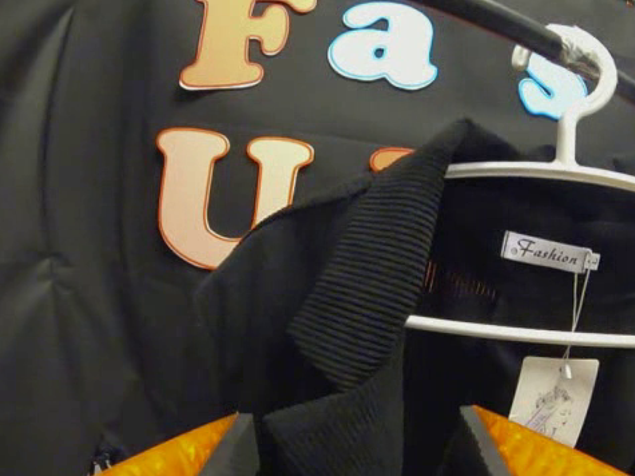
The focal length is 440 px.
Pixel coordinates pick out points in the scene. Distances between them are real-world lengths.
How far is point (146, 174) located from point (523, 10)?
995 millimetres

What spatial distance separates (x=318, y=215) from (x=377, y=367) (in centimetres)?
10.4

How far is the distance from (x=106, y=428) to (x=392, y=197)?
113.0cm

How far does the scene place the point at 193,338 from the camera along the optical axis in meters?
0.26

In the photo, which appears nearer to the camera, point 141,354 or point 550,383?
point 550,383

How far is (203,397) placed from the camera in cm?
25.0

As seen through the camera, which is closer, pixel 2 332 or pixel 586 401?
pixel 586 401

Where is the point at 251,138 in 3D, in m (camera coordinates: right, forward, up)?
(-0.138, 0.854, 0.232)

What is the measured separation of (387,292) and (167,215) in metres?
0.79

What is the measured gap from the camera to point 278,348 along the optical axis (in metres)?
0.23

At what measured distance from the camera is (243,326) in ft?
0.79

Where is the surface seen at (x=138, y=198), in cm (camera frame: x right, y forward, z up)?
(-40.7, 90.4, 9.7)

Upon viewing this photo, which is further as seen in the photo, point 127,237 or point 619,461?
point 127,237

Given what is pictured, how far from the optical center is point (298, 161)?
84.7cm

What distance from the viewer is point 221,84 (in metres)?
0.85

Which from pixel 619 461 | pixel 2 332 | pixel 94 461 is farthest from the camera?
pixel 94 461

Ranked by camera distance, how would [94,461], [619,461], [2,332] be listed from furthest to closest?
[94,461]
[2,332]
[619,461]

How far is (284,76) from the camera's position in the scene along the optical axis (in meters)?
0.84

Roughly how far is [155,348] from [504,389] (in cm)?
90.3

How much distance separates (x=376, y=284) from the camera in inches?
7.26

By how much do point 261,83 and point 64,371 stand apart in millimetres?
870

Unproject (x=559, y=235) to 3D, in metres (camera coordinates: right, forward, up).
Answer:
(0.131, 0.205, 0.000)

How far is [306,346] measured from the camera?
18.5 centimetres
